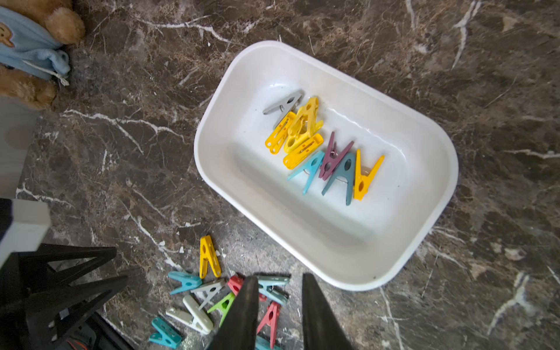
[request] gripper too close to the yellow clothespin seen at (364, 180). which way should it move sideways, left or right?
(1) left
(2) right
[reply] 1
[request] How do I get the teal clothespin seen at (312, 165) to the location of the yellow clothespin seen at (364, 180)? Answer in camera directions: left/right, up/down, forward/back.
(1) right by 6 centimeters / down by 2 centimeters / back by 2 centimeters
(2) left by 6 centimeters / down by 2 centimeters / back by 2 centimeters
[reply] 1
